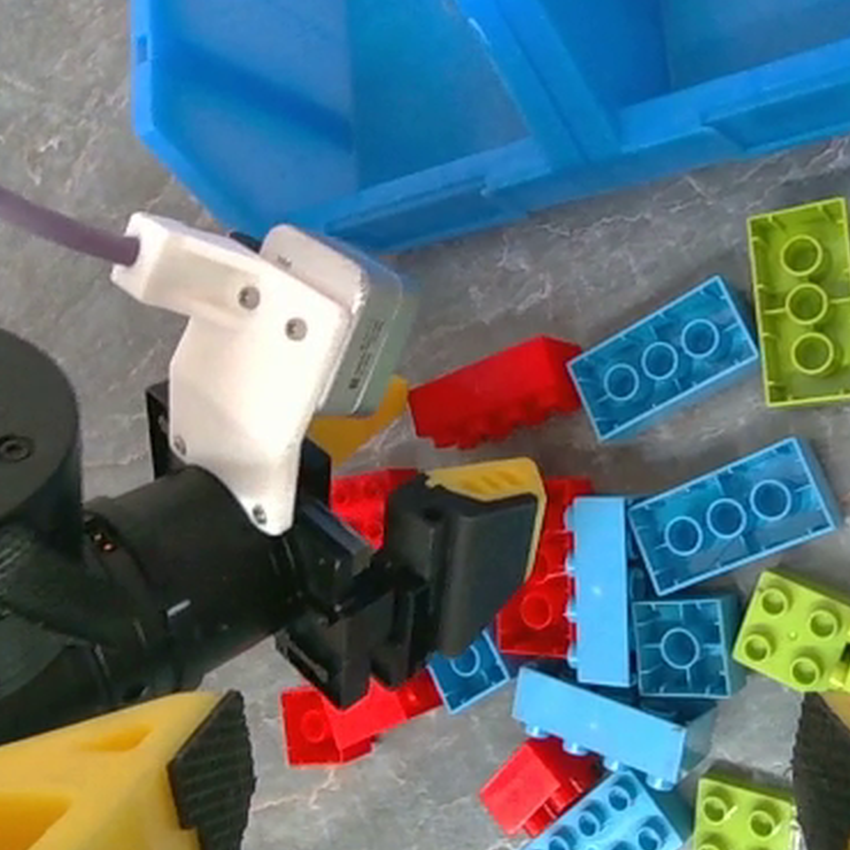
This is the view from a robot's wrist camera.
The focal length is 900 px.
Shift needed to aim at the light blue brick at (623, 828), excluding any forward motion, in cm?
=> 3.6 cm to the right; 19.8 cm down
